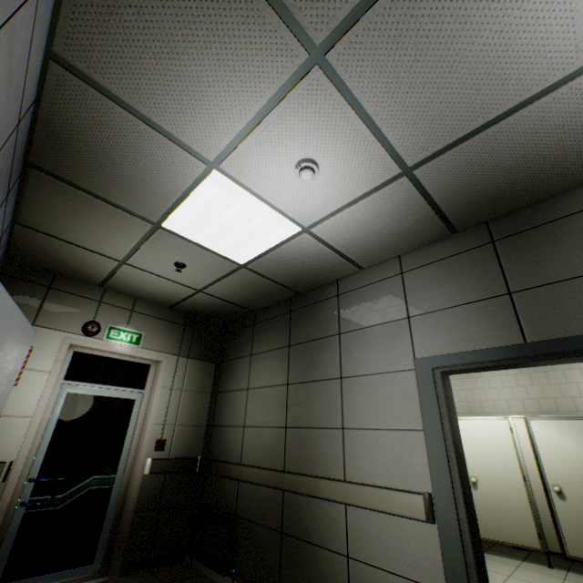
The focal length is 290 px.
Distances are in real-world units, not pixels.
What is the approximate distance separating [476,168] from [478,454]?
507cm

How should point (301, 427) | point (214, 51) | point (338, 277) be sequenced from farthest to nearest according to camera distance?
point (338, 277), point (301, 427), point (214, 51)

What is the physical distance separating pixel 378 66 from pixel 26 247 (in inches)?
151

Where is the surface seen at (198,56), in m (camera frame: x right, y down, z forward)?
(-0.49, -1.22, 1.52)

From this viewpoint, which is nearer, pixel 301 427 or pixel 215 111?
pixel 215 111

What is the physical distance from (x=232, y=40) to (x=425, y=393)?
2706 mm

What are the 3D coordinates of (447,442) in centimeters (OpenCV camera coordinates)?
(119, 115, 221)

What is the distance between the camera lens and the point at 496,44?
4.66ft

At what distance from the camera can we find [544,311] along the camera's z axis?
6.82 ft

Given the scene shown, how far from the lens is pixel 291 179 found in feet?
7.30

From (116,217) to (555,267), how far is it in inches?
143

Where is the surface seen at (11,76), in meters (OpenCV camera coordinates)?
(-1.22, -0.94, 1.27)

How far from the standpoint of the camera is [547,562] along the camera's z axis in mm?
4289

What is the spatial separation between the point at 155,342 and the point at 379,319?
332cm

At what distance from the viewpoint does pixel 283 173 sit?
2.17 m

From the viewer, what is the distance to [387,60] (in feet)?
4.92

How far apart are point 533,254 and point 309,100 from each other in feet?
6.62

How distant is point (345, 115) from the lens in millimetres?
1763

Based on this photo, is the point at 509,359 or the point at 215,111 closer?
the point at 215,111

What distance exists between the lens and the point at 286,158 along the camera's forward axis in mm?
2059

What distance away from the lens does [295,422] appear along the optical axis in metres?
3.34

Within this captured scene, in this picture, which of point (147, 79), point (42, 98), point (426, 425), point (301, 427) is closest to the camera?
point (147, 79)
